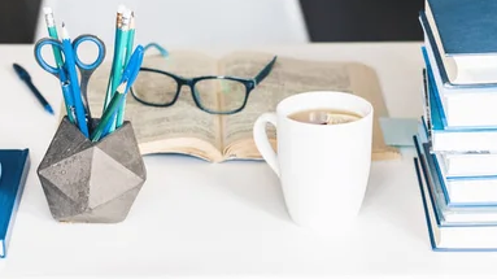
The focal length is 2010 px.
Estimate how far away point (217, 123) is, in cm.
199.9
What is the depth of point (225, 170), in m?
1.921
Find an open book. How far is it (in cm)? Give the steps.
Location: (236, 126)
Opposite edges: (94, 110), (379, 90)
Size in pixels = sqrt((379 - 94)^2 + (110 - 90)^2) = 286 px
True size: about 28.6 cm
Depth = focal length * true size / size in pixels = 2010 * 28.6 / 286 = 201.0 cm
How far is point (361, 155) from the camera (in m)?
1.773
